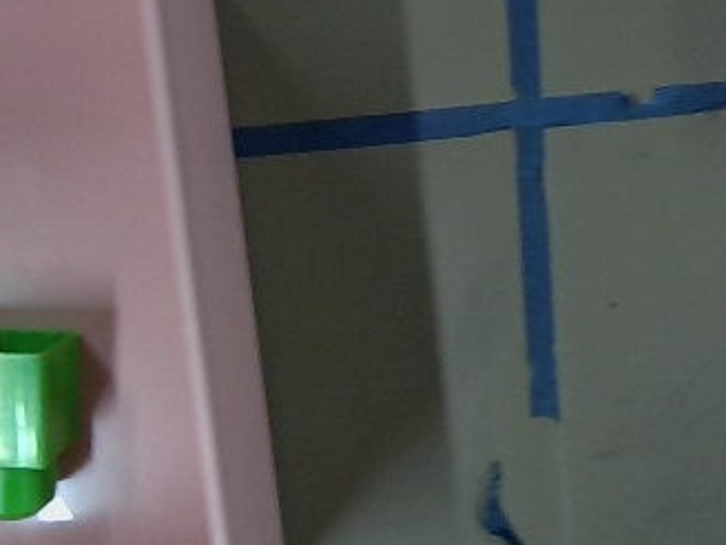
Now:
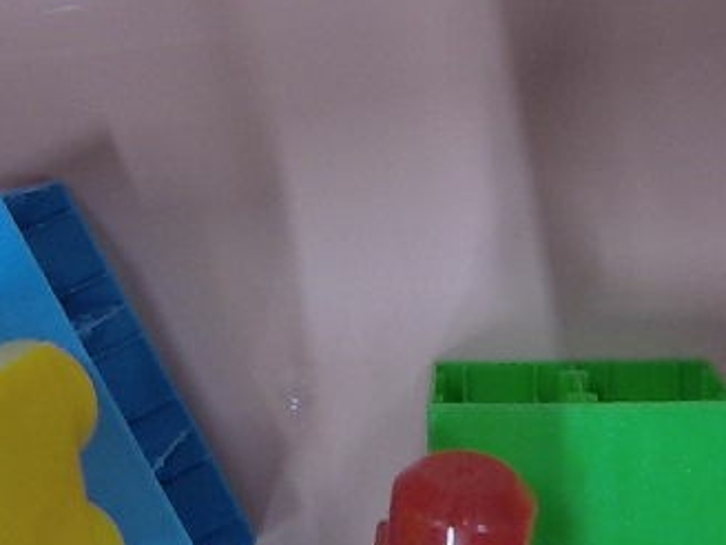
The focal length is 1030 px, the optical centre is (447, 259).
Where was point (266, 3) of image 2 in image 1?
out of view
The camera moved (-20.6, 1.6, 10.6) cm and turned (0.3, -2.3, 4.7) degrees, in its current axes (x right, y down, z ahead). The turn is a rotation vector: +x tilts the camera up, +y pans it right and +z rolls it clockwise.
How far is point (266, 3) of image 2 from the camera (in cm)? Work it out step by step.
Same point in image 1: out of view, so can't triangulate
Depth by eye ≈ 24.1 cm
